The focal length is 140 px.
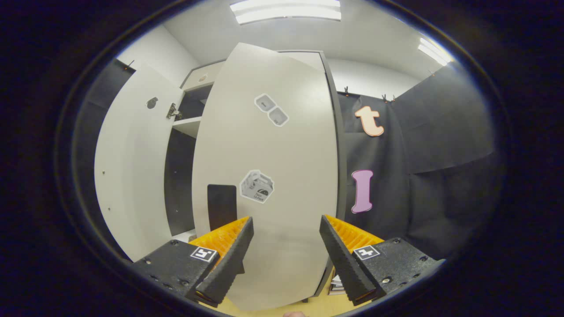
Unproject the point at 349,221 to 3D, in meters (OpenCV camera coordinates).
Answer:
(0.420, 0.422, 0.743)

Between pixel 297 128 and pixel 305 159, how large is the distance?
2.74 inches

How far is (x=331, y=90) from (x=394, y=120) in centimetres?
93.1

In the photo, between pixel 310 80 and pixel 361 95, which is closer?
pixel 310 80

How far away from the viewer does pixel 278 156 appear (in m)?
0.251

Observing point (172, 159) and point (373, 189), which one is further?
point (373, 189)

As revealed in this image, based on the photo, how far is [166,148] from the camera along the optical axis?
34.8 centimetres

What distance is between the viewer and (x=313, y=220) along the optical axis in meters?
0.240

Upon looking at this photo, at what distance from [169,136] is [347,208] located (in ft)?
3.216

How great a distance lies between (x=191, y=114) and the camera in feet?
1.474

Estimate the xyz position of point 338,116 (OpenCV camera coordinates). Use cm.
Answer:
(12.7, -12.0, 29.1)

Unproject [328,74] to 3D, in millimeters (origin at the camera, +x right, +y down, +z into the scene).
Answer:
(132, -284, 314)

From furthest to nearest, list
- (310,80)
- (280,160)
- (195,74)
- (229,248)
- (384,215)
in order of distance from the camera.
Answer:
(384,215) → (195,74) → (310,80) → (280,160) → (229,248)

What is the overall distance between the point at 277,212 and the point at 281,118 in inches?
7.93

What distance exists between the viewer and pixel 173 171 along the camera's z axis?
38.6 cm

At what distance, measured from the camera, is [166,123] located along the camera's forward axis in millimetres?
330

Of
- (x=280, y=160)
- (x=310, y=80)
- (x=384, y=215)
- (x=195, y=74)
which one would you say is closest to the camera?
(x=280, y=160)

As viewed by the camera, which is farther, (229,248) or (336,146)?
(336,146)

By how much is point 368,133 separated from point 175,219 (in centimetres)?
118.3

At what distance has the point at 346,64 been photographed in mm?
1093

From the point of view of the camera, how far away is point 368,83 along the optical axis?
0.966 metres

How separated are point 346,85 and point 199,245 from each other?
1.394 m

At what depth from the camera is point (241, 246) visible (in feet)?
0.325
